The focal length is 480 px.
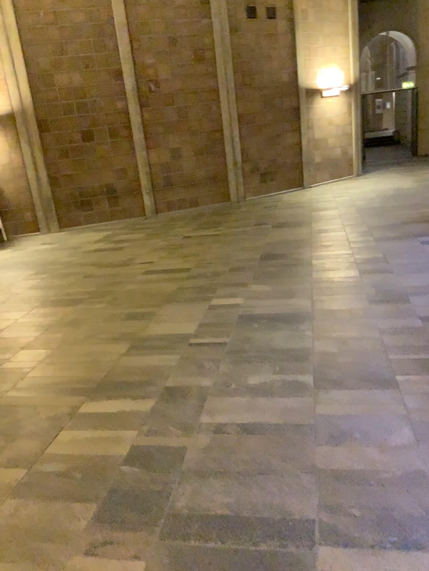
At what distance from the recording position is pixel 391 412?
2398 mm

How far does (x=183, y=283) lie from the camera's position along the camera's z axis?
4.89m

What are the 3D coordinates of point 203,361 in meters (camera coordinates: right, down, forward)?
(-0.07, 0.55, 3.19)

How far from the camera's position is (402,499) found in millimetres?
1859

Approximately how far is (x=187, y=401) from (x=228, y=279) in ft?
7.48

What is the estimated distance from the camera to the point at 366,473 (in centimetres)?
202

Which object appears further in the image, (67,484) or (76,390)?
(76,390)

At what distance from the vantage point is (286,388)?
274 centimetres

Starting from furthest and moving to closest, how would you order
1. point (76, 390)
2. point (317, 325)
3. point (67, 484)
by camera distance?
1. point (317, 325)
2. point (76, 390)
3. point (67, 484)

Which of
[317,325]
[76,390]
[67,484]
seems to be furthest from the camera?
[317,325]

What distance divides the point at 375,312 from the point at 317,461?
1802mm

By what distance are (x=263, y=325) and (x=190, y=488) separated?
178cm

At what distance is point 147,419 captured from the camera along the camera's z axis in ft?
8.50

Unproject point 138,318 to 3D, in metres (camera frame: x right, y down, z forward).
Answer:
(-0.65, 0.34, 4.10)

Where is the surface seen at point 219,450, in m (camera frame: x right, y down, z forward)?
(0.03, 0.82, 2.27)

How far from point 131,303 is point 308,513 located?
2977mm

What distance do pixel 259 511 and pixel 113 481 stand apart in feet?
2.24

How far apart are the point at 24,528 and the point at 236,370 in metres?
1.50

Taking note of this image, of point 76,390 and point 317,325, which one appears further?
point 317,325

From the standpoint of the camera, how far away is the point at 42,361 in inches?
137

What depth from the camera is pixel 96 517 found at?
1.94 meters

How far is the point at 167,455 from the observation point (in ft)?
7.46
